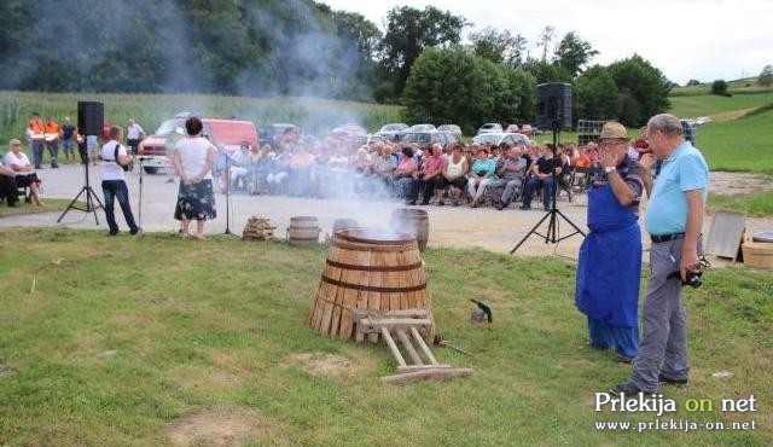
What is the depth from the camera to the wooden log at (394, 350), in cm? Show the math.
Opposite edges: (383, 327), (402, 367)
Physical size across the view ≈ 32.3 cm
Apparent size = √((402 - 383)² + (367 - 327)²) = 44 px
Focal length ≈ 700 px
Distance from the camera = focal length × physical size / apparent size = 700 × 32.3 / 44 = 513.9 cm
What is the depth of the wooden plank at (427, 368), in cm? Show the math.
Opposite edges: (396, 370), (450, 366)
Physical size across the view ≈ 37.8 cm
Apparent size = √((450 - 396)² + (370 - 366)²) = 54 px
Distance from the camera = focal length × physical size / apparent size = 700 × 37.8 / 54 = 490.0 cm
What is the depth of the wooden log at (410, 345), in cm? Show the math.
Opposite edges: (398, 329), (419, 365)
Physical size across the view ≈ 30.6 cm
Apparent size = √((419 - 398)² + (365 - 329)²) = 42 px
Distance from the camera = focal length × physical size / apparent size = 700 × 30.6 / 42 = 510.0 cm
